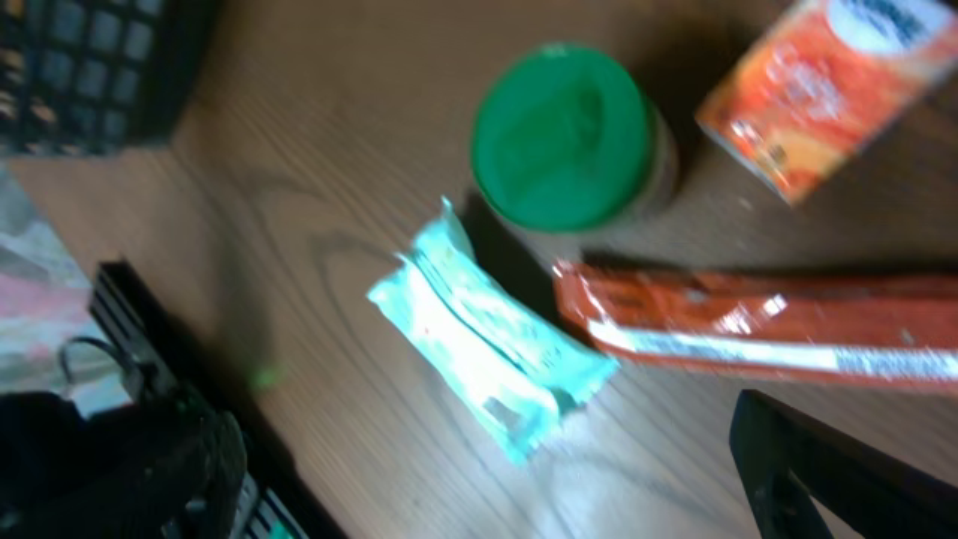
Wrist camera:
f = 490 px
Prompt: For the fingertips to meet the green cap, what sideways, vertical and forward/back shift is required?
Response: 0.030 meters to the right, then 0.044 meters up, then 0.100 meters forward

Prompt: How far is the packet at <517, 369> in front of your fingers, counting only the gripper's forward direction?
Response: 0.130 meters

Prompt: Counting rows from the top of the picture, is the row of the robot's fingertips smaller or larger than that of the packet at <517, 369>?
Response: larger

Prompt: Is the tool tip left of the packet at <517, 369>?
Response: yes

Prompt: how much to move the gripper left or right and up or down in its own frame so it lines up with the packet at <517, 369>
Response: 0.021 meters to the right, then 0.077 meters down

